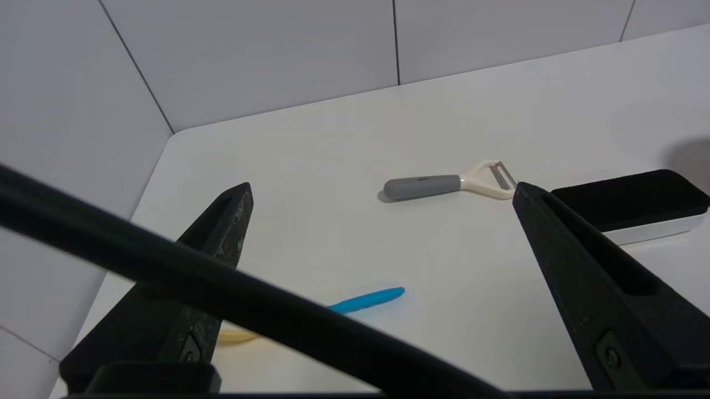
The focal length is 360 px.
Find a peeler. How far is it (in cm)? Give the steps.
Pixel: (410, 187)
Edge pixels: (387, 180), (514, 179)
Size in the image = √((514 − 387)² + (180 − 179)²) = 127 px
Physical size ≈ 14.0 cm
Depth = focal length × physical size ÷ size in the image = 360 × 14.0 ÷ 127 = 39.7 cm
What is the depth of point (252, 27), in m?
0.534
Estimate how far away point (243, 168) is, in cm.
50.4
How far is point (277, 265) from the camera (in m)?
0.365
